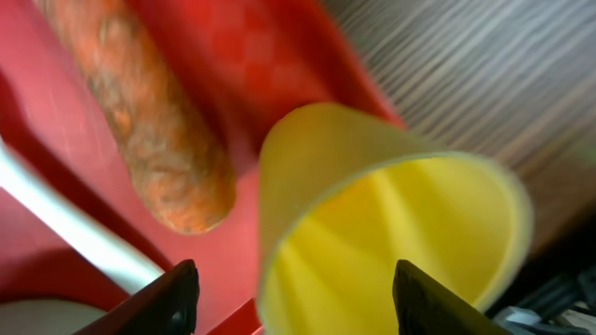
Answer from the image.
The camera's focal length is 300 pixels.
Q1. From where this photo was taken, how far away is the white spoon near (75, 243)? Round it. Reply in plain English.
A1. In camera coordinates, the white spoon near (75, 243) has a depth of 5 inches.

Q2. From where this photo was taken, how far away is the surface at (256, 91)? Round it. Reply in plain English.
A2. In camera coordinates, the surface at (256, 91) has a depth of 5 inches.

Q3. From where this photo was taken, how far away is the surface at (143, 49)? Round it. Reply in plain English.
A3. In camera coordinates, the surface at (143, 49) has a depth of 4 inches.

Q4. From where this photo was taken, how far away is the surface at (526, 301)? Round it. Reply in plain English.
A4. In camera coordinates, the surface at (526, 301) has a depth of 10 inches.

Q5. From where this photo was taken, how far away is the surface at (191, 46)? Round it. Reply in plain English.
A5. In camera coordinates, the surface at (191, 46) has a depth of 5 inches.

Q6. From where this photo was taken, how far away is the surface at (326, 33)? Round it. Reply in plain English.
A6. In camera coordinates, the surface at (326, 33) has a depth of 5 inches.

